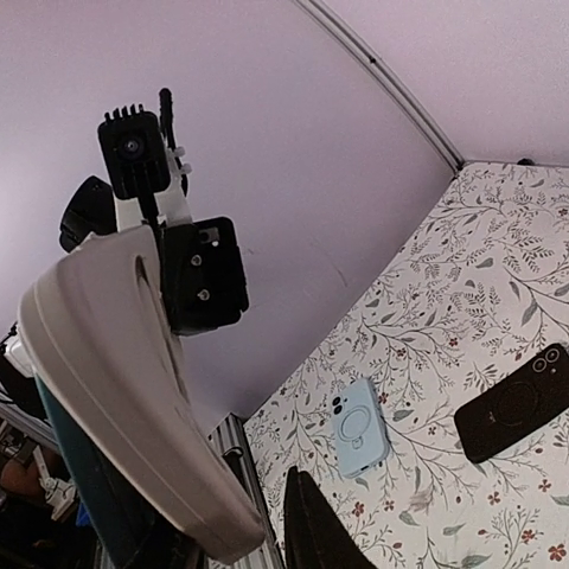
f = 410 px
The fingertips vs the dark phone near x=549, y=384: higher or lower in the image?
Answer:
lower
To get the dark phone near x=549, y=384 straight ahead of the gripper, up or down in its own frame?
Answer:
down
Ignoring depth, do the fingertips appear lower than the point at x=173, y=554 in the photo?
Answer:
no
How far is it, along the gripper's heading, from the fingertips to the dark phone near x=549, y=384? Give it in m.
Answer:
0.183 metres
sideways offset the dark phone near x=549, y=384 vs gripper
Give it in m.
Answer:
0.319 metres right
